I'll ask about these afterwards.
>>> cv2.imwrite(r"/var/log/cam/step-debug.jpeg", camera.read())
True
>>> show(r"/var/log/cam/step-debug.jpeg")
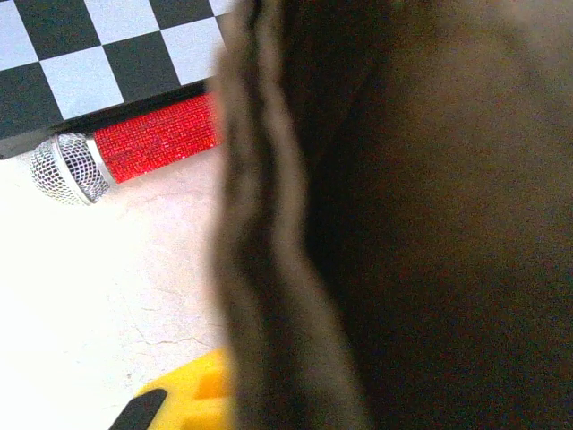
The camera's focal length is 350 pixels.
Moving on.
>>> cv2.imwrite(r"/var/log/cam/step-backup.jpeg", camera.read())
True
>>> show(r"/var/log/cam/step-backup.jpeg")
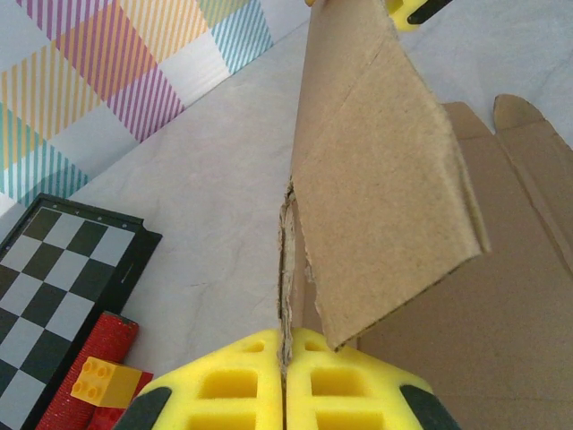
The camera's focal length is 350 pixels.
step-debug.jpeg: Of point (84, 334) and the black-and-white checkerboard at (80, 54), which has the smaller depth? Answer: black-and-white checkerboard at (80, 54)
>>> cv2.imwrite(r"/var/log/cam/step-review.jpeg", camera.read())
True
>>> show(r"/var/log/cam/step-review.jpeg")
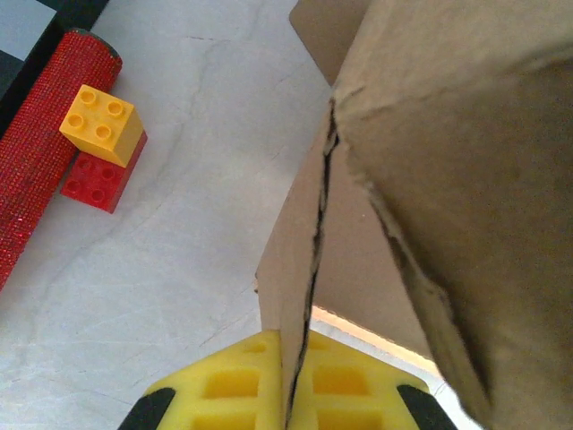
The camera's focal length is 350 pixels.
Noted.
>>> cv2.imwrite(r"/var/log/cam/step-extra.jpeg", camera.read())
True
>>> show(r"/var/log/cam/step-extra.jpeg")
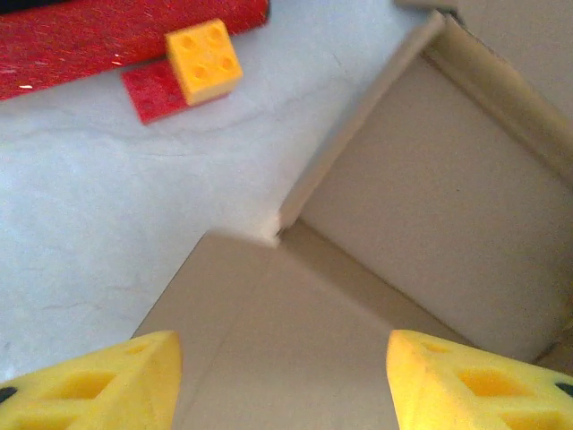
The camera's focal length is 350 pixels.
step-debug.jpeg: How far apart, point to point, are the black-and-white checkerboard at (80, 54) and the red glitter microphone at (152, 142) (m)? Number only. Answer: 0.072
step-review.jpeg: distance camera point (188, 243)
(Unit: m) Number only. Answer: 0.263
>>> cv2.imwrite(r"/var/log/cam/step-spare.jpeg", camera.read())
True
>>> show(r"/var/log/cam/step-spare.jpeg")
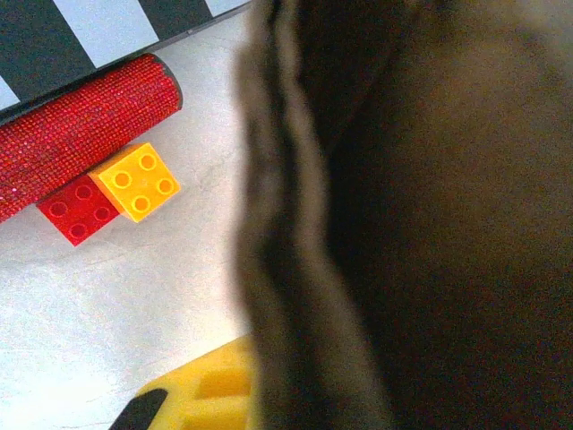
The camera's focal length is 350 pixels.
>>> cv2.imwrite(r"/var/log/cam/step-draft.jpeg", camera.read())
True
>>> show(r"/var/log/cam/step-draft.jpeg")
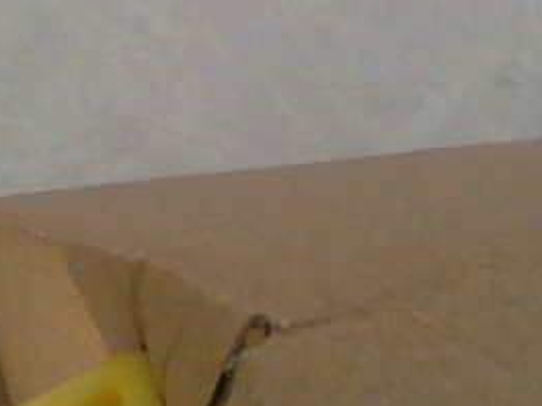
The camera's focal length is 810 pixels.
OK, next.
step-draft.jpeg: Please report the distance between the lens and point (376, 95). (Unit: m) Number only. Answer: 0.340
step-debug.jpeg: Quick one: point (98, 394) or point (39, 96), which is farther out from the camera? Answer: point (98, 394)
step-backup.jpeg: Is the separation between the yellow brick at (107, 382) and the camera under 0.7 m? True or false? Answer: True.
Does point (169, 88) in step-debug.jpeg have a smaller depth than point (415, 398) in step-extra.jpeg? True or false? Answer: False.
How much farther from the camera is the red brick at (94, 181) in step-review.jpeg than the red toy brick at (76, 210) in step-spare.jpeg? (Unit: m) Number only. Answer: 0.031
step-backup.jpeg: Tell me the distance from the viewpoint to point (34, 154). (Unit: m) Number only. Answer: 0.448
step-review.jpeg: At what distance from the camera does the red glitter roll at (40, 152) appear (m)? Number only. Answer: 0.213
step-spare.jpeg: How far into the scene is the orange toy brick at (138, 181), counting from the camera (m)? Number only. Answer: 0.186
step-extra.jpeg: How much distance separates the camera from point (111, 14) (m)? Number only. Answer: 0.193
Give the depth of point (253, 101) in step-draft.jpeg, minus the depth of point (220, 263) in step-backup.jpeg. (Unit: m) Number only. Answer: -0.074
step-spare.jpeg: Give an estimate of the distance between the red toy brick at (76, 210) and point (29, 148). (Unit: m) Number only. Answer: 0.045
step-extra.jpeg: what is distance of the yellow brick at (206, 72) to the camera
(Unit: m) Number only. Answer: 0.192
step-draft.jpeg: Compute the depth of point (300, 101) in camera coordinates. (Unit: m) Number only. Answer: 0.320
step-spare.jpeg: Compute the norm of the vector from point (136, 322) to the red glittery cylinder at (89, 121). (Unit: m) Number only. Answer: 0.146
